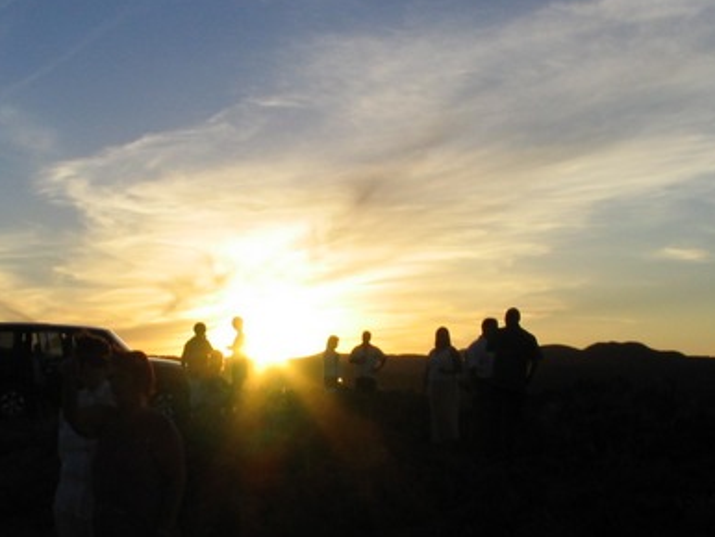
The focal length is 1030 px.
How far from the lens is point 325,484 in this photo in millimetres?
11468

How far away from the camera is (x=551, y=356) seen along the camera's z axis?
7573cm

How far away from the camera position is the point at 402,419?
18352 millimetres

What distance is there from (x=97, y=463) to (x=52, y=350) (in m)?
12.6

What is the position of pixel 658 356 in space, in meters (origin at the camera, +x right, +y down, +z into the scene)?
(20.09, 5.91, 69.95)

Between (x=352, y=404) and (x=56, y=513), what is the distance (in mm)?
13259

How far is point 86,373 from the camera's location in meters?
5.62

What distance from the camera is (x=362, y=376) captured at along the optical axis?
19452mm

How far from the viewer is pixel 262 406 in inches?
651

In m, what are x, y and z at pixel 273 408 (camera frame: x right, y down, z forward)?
(-1.33, 2.21, 16.12)

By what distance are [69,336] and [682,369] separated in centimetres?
4936

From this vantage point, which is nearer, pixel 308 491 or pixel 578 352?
pixel 308 491

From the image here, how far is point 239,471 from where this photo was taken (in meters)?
12.2

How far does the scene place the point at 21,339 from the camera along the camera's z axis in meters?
17.6

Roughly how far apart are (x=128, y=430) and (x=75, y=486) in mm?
534

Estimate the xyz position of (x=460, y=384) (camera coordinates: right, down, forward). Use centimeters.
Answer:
(154, 173, 1544)

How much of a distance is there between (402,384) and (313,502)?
44730mm

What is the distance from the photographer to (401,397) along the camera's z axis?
21651 mm

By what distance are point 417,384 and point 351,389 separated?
35.6m
